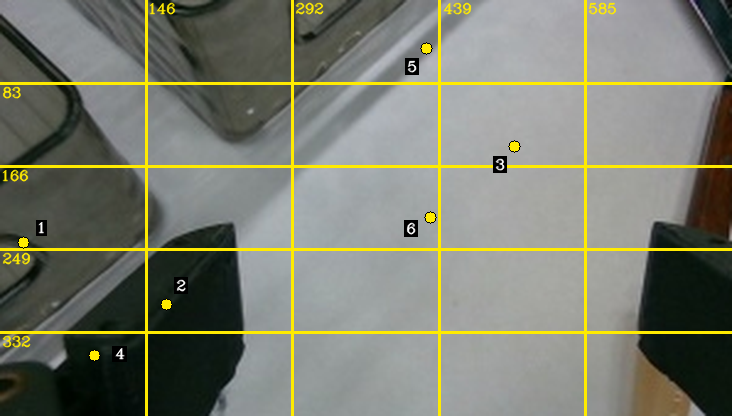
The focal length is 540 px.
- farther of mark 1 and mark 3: mark 3
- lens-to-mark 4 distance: 64 mm
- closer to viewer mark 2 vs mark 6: mark 2
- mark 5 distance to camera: 229 mm
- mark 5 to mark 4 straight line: 195 mm
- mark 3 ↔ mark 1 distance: 169 mm
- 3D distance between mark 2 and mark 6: 141 mm
